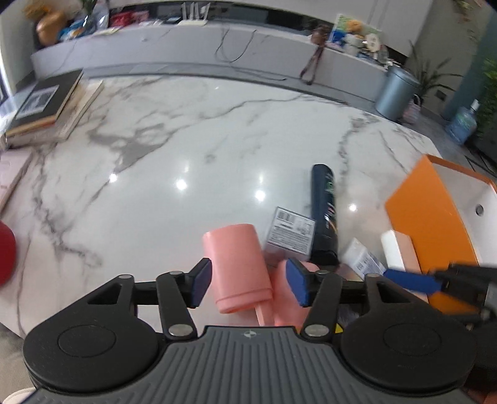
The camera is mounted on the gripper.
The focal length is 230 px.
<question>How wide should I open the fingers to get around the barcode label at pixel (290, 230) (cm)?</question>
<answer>4.4</answer>
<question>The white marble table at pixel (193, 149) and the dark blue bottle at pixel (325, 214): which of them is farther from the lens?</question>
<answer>white marble table</answer>
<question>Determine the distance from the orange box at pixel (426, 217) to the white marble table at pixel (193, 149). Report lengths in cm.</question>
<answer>35.4</answer>
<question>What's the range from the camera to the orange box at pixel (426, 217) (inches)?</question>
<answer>9.7</answer>
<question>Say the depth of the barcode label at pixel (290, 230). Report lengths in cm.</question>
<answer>22.9</answer>
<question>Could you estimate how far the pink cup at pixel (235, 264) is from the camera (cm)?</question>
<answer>19.4</answer>
